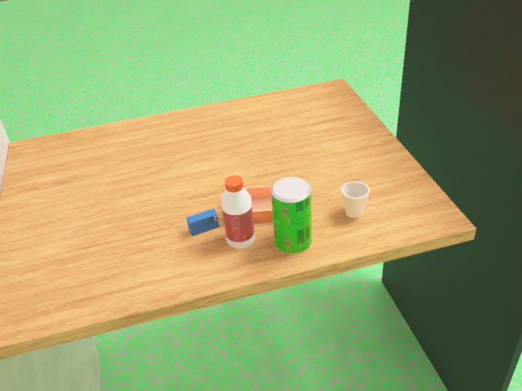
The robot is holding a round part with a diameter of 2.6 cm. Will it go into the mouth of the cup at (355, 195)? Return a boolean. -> True
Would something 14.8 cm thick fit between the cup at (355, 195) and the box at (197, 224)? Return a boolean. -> True
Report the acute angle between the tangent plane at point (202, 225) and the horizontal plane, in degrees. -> 90 degrees
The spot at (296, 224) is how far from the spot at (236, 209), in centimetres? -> 10.3 cm
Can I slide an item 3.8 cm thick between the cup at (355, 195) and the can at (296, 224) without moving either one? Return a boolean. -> True
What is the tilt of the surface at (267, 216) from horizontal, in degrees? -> 90 degrees
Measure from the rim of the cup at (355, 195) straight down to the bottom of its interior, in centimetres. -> 5.1 cm
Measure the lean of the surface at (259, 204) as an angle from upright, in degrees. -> 90 degrees
